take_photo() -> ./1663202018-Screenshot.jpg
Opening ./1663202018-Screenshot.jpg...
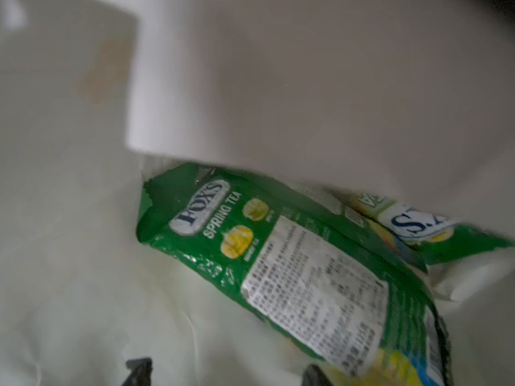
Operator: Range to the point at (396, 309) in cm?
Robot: Around 14.6 cm.
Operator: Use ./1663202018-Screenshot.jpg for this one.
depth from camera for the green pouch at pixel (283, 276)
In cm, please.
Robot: It's about 13.4 cm away.
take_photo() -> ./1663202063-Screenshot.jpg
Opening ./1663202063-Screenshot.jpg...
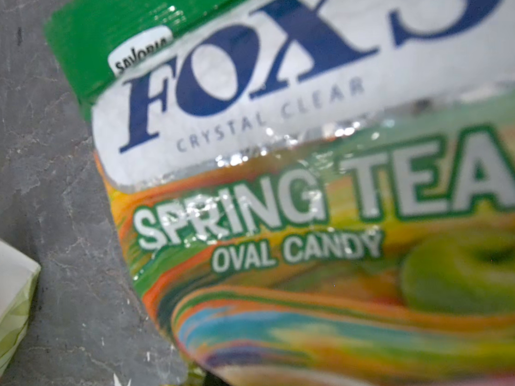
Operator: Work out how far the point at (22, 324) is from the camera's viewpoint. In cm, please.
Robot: Maybe 15.4 cm.
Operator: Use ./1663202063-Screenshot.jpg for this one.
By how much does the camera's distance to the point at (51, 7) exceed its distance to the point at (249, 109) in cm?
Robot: Just about 8.5 cm.
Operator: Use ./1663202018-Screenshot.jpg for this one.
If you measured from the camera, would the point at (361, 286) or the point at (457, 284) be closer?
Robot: The point at (361, 286).
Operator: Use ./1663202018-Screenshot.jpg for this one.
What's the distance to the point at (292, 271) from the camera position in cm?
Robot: Around 13.7 cm.
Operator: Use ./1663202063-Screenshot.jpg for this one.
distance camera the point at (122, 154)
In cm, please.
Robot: 7.2 cm or so.
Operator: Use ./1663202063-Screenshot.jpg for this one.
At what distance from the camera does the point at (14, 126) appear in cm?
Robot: Roughly 16.4 cm from the viewpoint.
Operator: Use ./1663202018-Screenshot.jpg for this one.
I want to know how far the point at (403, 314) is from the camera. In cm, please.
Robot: Somewhere near 14.5 cm.
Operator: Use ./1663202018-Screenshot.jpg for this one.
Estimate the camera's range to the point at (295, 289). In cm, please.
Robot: 13.3 cm, roughly.
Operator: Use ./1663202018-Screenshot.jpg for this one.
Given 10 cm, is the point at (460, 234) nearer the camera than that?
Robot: no
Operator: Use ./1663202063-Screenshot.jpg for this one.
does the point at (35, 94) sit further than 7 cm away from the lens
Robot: yes
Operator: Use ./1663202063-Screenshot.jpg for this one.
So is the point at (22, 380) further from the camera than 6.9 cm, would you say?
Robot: yes
